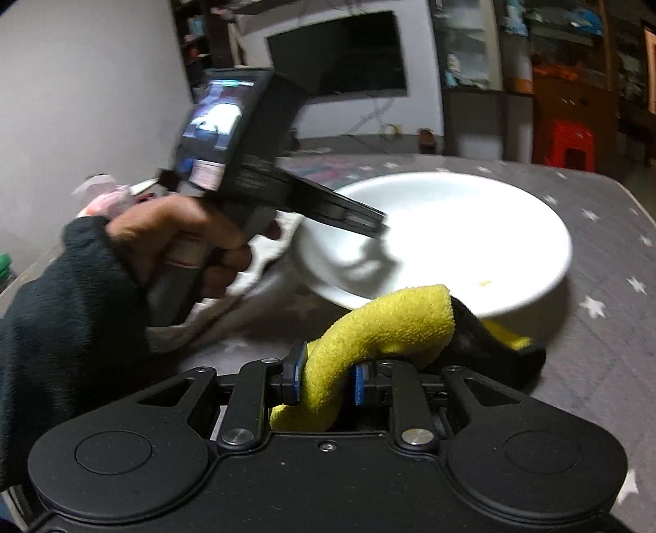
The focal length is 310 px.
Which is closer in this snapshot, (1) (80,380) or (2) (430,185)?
(1) (80,380)

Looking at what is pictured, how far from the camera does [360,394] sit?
3.44 inches

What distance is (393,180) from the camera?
30.1 centimetres

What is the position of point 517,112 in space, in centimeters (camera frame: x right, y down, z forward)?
(120.9, -102.2, 148.2)

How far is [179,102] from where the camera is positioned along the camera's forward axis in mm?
1954

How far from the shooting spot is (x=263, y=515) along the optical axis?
36 millimetres

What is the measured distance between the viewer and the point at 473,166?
1.328 ft

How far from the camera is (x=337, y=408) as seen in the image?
0.099 metres

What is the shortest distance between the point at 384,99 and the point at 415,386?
2.222 meters

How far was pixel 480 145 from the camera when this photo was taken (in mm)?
1734

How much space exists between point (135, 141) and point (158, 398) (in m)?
2.317

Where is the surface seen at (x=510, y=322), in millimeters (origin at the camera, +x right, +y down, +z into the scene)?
(121, 34, 175)

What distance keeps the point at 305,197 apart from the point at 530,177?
0.360 metres

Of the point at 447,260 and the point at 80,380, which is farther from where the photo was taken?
the point at 447,260

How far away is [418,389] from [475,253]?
19.2 centimetres

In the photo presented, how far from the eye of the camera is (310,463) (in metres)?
0.049

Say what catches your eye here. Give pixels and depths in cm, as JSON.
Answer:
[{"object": "rolled yellow cloth", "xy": [386, 328], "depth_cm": 9.6}]

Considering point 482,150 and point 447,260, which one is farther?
point 482,150
